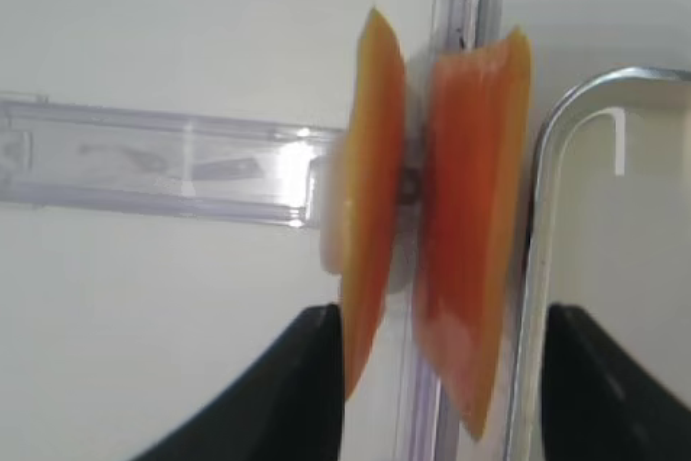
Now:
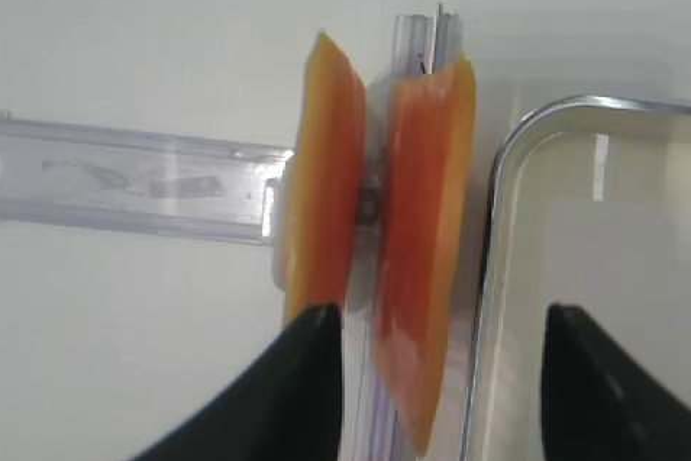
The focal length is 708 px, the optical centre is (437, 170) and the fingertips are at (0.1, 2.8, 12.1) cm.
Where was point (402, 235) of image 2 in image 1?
[448, 215]
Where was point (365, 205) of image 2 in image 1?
[406, 184]
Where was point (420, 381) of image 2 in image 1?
[474, 364]
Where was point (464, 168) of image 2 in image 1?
[519, 145]
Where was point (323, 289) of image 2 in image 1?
[373, 271]
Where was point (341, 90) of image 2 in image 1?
[390, 68]
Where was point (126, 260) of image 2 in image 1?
[168, 243]
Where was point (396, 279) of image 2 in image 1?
[442, 259]
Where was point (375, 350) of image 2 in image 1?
[418, 331]
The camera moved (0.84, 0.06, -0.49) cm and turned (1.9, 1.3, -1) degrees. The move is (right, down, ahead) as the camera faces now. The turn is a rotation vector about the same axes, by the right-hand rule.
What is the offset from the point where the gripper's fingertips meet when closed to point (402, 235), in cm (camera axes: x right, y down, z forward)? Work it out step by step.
Same point in image 1: (448, 215)
Lens distortion: small
Corrected for the turn = (448, 215) rotated by (-1.9, -1.3, 1) degrees = (431, 239)
Disparity in x = 431 - 402 = 29 px
Pixels from centre = 431 - 437 = -6 px
Depth = (focal length * move right - pixels from centre * move ahead) / disparity = (708 * 0.84 - (-6) * (-0.49)) / 29 = (594.72 - 2.94) / 29 = 591.78 / 29 = 20.4 cm
Right of the camera = (x - centre x) * depth / focal length = (402 - 437) * 20.4 / 708 = -1.0 cm
Down from the camera = (y - centre y) * depth / focal length = (235 - 170) * 20.4 / 708 = 1.9 cm
Offset = (right, down, depth) - fingertips = (-1.0, 1.9, 20.4) - (0.1, 2.8, 12.1) = (-1.1, -0.9, 8.3) cm
Between the fingers? no
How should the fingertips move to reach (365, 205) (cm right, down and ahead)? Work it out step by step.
Same point in image 1: (406, 184)
Lens distortion: small
Corrected for the turn = (406, 184) rotated by (-1.9, -1.3, 1) degrees = (389, 207)
Disparity in x = 389 - 365 = 24 px
Pixels from centre = 389 - 437 = -48 px
Depth = (focal length * move right - pixels from centre * move ahead) / disparity = (708 * 0.84 - (-48) * (-0.49)) / 24 = (594.72 - 23.52) / 24 = 571.2 / 24 = 23.8 cm
Right of the camera = (x - centre x) * depth / focal length = (365 - 437) * 23.8 / 708 = -2.4 cm
Down from the camera = (y - centre y) * depth / focal length = (205 - 170) * 23.8 / 708 = 1.2 cm
Offset = (right, down, depth) - fingertips = (-2.4, 1.2, 23.8) - (0.1, 2.8, 12.1) = (-2.5, -1.6, 11.7) cm
Between the fingers? no
